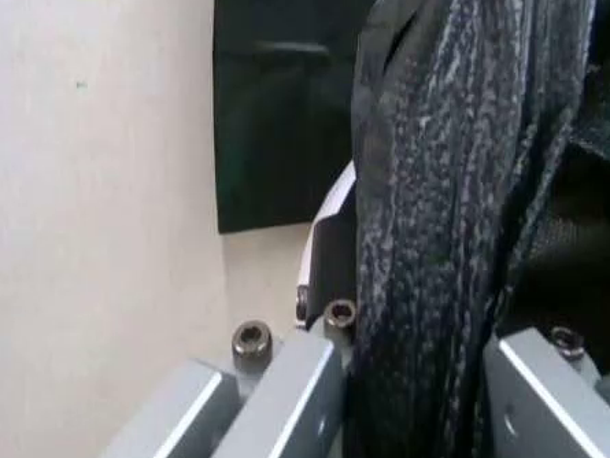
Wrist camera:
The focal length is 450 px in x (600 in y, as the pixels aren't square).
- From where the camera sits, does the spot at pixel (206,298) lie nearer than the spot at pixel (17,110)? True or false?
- False
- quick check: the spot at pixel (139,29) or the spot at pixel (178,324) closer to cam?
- The spot at pixel (139,29)
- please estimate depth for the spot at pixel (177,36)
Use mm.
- 370 millimetres
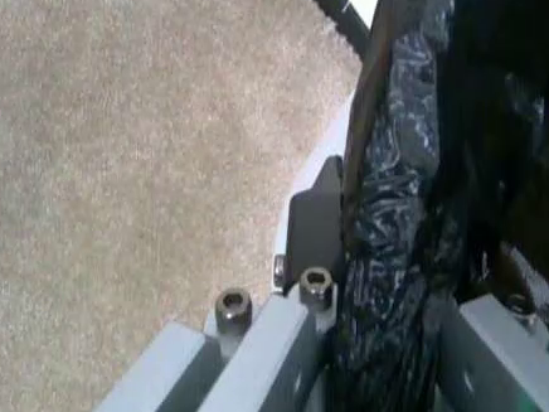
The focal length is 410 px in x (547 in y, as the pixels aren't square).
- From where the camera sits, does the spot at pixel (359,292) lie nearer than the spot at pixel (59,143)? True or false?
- True
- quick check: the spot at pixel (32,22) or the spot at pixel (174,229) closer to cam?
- The spot at pixel (32,22)
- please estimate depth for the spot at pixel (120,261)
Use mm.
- 491 millimetres
